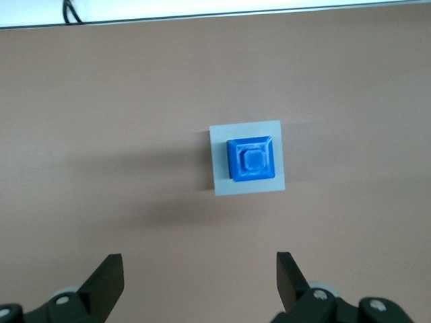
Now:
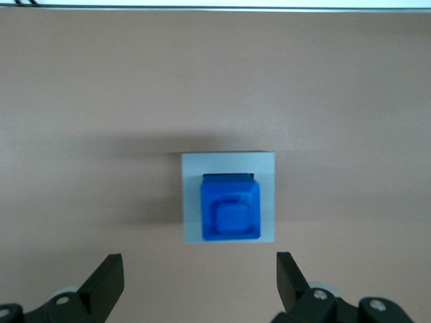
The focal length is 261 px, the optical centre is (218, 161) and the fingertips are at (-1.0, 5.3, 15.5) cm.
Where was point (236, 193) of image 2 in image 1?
[255, 144]
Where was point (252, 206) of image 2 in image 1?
[267, 152]
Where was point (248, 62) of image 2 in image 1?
[253, 55]
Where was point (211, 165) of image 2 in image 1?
[232, 132]
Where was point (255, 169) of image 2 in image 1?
[266, 134]
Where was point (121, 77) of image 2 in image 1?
[151, 75]
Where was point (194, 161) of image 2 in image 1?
[219, 131]
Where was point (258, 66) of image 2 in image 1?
[261, 57]
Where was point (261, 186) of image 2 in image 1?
[272, 146]
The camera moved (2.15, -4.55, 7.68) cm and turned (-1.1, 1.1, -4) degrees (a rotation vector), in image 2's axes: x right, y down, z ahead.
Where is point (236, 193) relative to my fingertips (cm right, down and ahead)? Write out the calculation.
Same point in image 1: (255, 144)
Lens distortion: small
Corrected for the turn = (255, 144) rotated by (1.1, -1.1, 4) degrees = (251, 141)
Parallax in y = 141 - 193 = -52 px
Pixels from centre = 141 - 161 = -20 px
Depth = (focal length * move down - pixels from centre * move ahead) / parallax = (261 * (-4.55) - (-20) * 7.68) / (-52) = (-1187.55 - (-153.6)) / (-52) = -1033.95 / (-52) = 19.9 cm
Right of the camera = (x - centre x) * depth / focal length = (236 - 218) * 19.9 / 261 = 1.4 cm
Down from the camera = (y - centre y) * depth / focal length = (193 - 161) * 19.9 / 261 = 2.4 cm
From the fingertips = (right, down, depth) - fingertips = (1.4, 2.4, 19.9) - (-1.0, 5.3, 15.5) = (2.4, -2.9, 4.4) cm
Between the fingers? no
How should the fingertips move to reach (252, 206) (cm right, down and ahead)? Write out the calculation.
Same point in image 1: (267, 152)
Lens distortion: small
Corrected for the turn = (267, 152) rotated by (1.1, -1.1, 4) degrees = (263, 150)
Parallax in y = 150 - 206 = -56 px
Pixels from centre = 150 - 161 = -11 px
Depth = (focal length * move down - pixels from centre * move ahead) / parallax = (261 * (-4.55) - (-11) * 7.68) / (-56) = (-1187.55 - (-84.48)) / (-56) = -1103.07 / (-56) = 19.7 cm
Right of the camera = (x - centre x) * depth / focal length = (252 - 218) * 19.7 / 261 = 2.6 cm
Down from the camera = (y - centre y) * depth / focal length = (206 - 161) * 19.7 / 261 = 3.4 cm
From the fingertips = (right, down, depth) - fingertips = (2.6, 3.4, 19.7) - (-1.0, 5.3, 15.5) = (3.6, -1.9, 4.2) cm
Between the fingers? no
